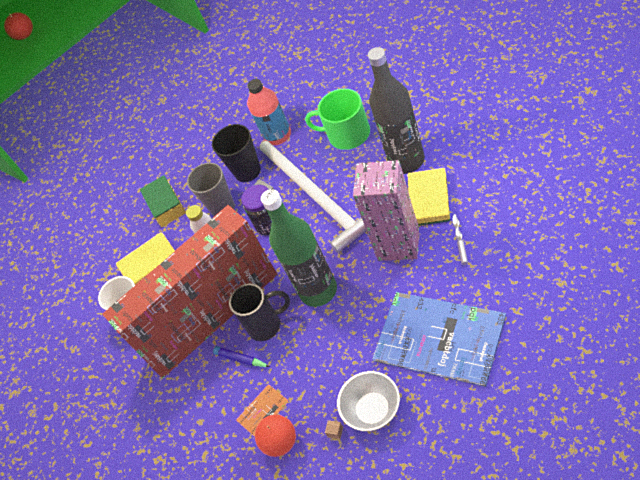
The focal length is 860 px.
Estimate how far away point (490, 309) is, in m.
1.531
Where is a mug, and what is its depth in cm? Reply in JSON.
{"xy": [340, 110], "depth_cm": 185.1}
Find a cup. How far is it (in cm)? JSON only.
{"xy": [242, 160], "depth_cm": 177.8}
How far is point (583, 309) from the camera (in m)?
1.485
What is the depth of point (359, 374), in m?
1.487
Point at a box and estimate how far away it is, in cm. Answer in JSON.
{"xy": [190, 291], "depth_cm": 154.4}
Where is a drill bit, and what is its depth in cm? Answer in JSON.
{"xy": [460, 241], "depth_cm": 161.0}
